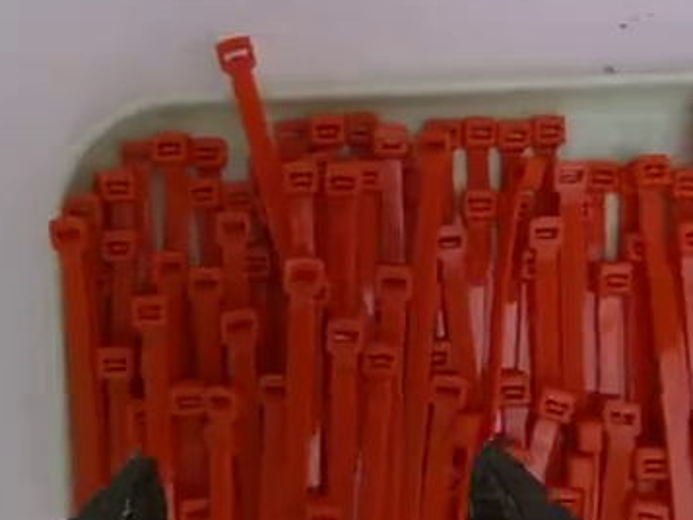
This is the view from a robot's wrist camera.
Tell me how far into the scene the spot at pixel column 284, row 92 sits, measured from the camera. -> 19.8 centimeters
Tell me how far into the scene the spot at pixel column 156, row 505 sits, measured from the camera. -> 9.2 centimeters
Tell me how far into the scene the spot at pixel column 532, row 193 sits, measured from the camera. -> 20.4 centimeters
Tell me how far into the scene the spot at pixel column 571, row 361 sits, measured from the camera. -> 20.3 centimeters
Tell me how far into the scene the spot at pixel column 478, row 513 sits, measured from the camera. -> 9.3 centimeters
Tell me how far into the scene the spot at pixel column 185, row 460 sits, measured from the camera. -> 19.4 centimeters
